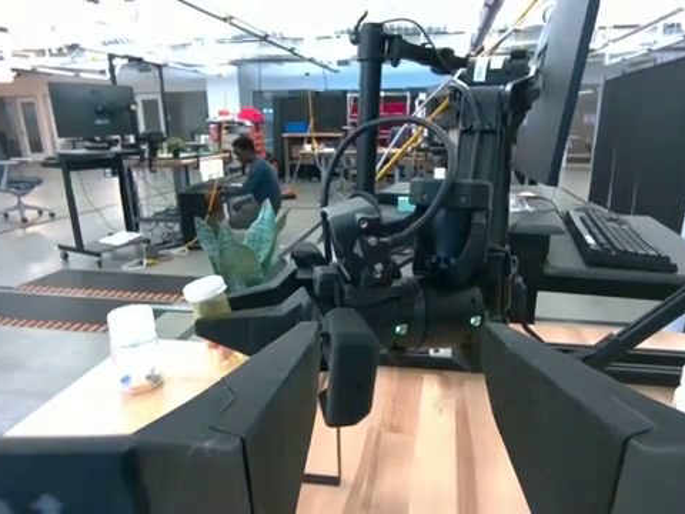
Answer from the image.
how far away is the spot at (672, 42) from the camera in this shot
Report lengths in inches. Approximately 168.9 inches.
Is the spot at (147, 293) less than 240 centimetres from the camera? no
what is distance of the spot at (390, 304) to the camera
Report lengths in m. 0.322 metres.
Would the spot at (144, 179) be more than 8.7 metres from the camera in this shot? no
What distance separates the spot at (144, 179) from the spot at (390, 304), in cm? ~462.6 centimetres
